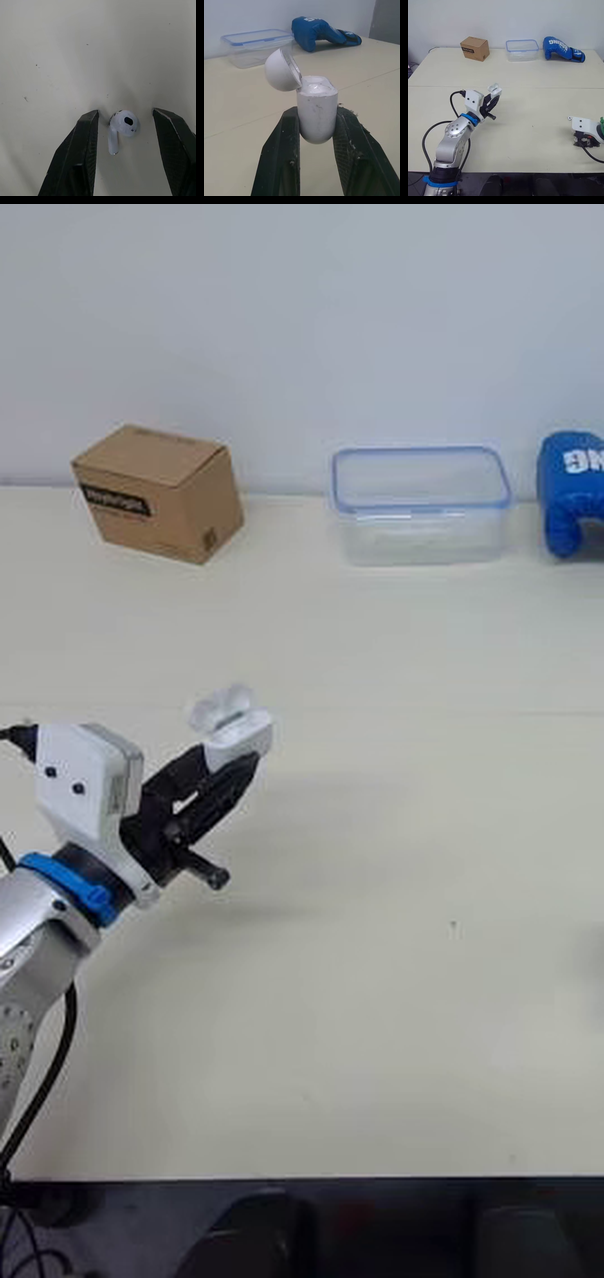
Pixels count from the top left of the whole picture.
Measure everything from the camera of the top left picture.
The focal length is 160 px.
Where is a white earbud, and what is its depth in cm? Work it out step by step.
Location: (121, 127)
Edges: (108, 140), (133, 114)
Span in the image = √((133 − 108)² + (140 − 114)²) = 36 px
Actual span ≈ 2.4 cm
Distance from the camera = focal length × actual span ÷ span in the image = 160 × 2.4 ÷ 36 = 10.7 cm
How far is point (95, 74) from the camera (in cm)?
9.9
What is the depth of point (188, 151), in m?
0.061
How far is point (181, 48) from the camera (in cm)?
9.5
